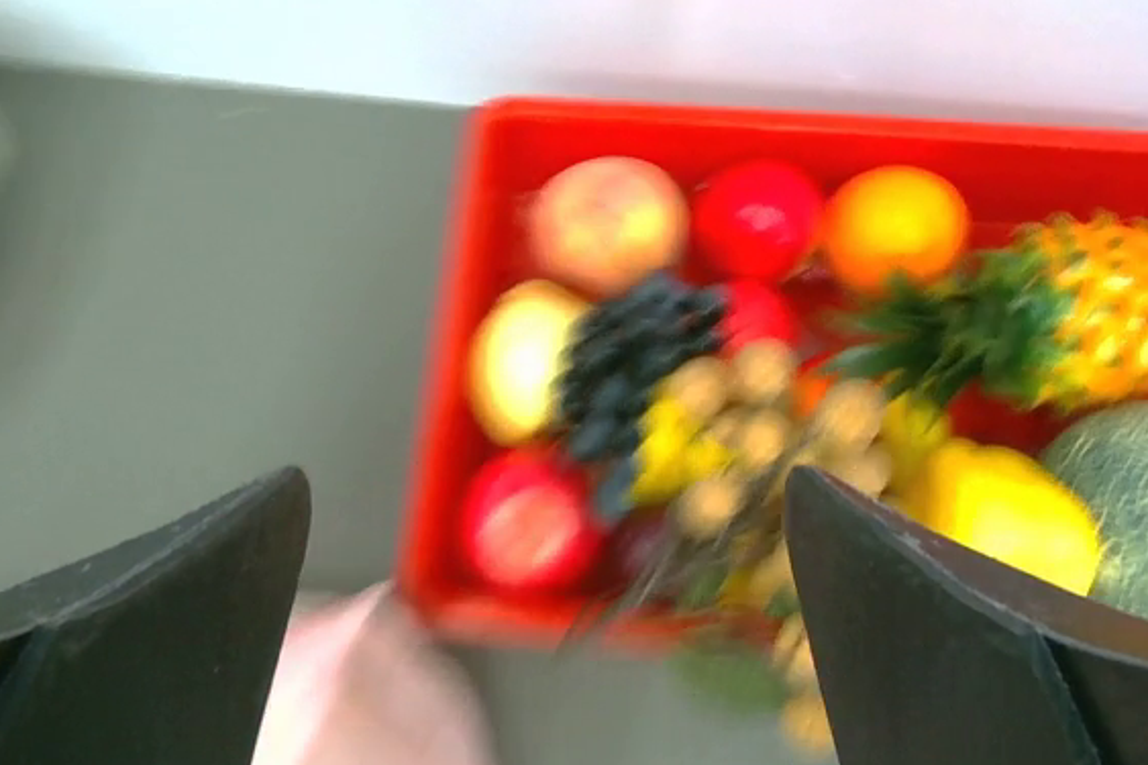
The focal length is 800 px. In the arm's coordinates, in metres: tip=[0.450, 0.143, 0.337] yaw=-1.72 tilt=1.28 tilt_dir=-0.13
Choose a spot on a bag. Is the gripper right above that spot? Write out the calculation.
Bag: at (361, 735)
Going straight down, the gripper lands at: (582, 624)
Error right in the image ~ -0.090 m
Error up in the image ~ -0.047 m
Image right, in the arm's axes = (cos(yaw), sin(yaw)) = (cos(-1.72), sin(-1.72)) = (-0.149, -0.989)
Image up, in the arm's axes = (-sin(yaw), cos(yaw)) = (0.989, -0.149)
Move = error right * image right + error up * image up = -0.090 * (-0.149, -0.989) + (-0.047) * (0.989, -0.149) = (-0.033, 0.096) m
Goal = tip + move = (0.450, 0.143) + (-0.033, 0.096) = (0.417, 0.239) m
Distance to move = sqrt((-0.033)**2 + 0.096**2) = 0.102 m
Lined up (within 0.02 m)? 0.102 >= 0.02, so no
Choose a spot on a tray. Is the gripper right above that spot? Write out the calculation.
Tray: at (726, 117)
Going straight down, the gripper lands at: (582, 624)
Error right in the image ~ 0.081 m
Error up in the image ~ 0.272 m
Image right, in the arm's axes = (cos(yaw), sin(yaw)) = (cos(-1.72), sin(-1.72)) = (-0.149, -0.989)
Image up, in the arm's axes = (-sin(yaw), cos(yaw)) = (0.989, -0.149)
Move = error right * image right + error up * image up = 0.081 * (-0.149, -0.989) + 0.272 * (0.989, -0.149) = (0.257, -0.121) m
Goal = tip + move = (0.450, 0.143) + (0.257, -0.121) = (0.707, 0.022) m
Distance to move = sqrt(0.257**2 + (-0.121)**2) = 0.284 m
Lined up (within 0.02 m)? 0.284 >= 0.02, so no
